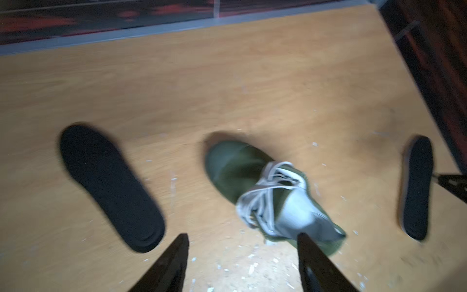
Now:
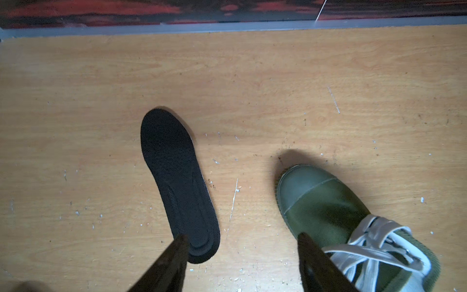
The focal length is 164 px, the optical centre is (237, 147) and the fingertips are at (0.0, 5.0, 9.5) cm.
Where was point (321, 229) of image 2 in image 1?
[241, 185]
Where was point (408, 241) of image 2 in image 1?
[290, 171]
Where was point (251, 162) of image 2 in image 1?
[181, 151]
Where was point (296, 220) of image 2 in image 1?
[223, 185]
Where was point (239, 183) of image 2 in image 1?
[174, 172]
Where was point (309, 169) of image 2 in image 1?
[227, 143]
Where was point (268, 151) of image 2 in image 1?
[194, 138]
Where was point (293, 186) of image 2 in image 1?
[216, 160]
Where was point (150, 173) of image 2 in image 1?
[82, 189]
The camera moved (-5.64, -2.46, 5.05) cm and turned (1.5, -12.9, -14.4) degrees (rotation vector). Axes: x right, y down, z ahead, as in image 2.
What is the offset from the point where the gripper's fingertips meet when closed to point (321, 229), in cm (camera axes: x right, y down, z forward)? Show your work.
In image 1: (241, 185)
Lens distortion: small
Corrected for the turn = (241, 185) rotated by (-1.5, 12.9, 14.4) degrees = (268, 195)
Shift in x = 268 - 321 = -53 px
Pixels from centre = 268 - 237 = 31 px
Depth = (focal length * move right - pixels from centre * move ahead) / shift = (164 * (-5.64) - 31 * 5.05) / (-53) = (-924.96 - 156.55) / (-53) = -1081.51 / (-53) = 20.4 cm
Right of the camera ≈ 10.4 cm
Down from the camera ≈ 9.6 cm
Offset = (right, down, depth) - fingertips = (10.4, 9.6, 20.4) - (0.0, 5.0, 9.5) = (10.4, 4.6, 10.9) cm
Is that point where the fingertips would close? no
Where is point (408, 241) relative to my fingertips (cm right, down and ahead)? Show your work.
In image 1: (290, 171)
Lens distortion: small
Corrected for the turn = (290, 171) rotated by (-1.5, 12.9, 14.4) degrees = (325, 197)
Shift in x = 325 - 408 = -83 px
Pixels from centre = 325 - 237 = 88 px
Depth = (focal length * move right - pixels from centre * move ahead) / shift = (164 * (-5.64) - 88 * 5.05) / (-83) = (-924.96 - 444.4) / (-83) = -1369.36 / (-83) = 16.5 cm
Right of the camera ≈ 17.3 cm
Down from the camera ≈ 9.0 cm
Offset = (right, down, depth) - fingertips = (17.3, 9.0, 16.5) - (0.0, 5.0, 9.5) = (17.3, 4.0, 7.0) cm
Is that point where the fingertips would close? no
